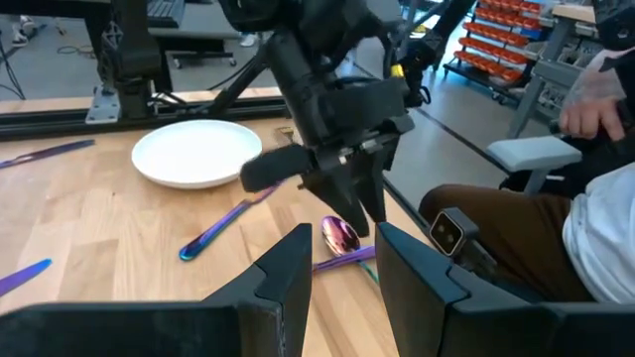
If I tell a helper to swap the iridescent knife seen at (21, 277) with the spoon seen at (340, 237), in which direction would they carry the iridescent knife seen at (21, 277) across the image, left or right?
right
Making a two-panel strip of the iridescent knife seen at (21, 277) and the spoon seen at (340, 237) arranged as they are in the photo, which panel goes on the left, the iridescent knife seen at (21, 277) or the spoon seen at (340, 237)?
the iridescent knife
